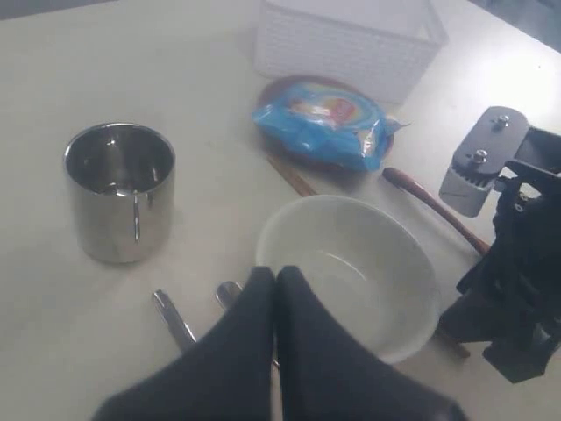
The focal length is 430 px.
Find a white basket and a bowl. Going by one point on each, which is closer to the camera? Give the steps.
White basket: pixel (377, 46), depth: about 50.5 cm
Bowl: pixel (366, 269), depth: about 36.1 cm
Depths: 36.1 < 50.5
Answer: bowl
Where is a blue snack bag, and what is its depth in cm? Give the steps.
Position in the image: (330, 124)
Edge pixels: (272, 101), (387, 149)
Span in pixels = sqrt((387 - 272)^2 + (149 - 101)^2) = 125 px
Actual span: about 13.0 cm
Depth = focal length * actual span / span in pixels = 430 * 13.0 / 125 = 44.7 cm
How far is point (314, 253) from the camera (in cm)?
37.1
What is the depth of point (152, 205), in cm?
30.3
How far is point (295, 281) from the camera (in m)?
0.102
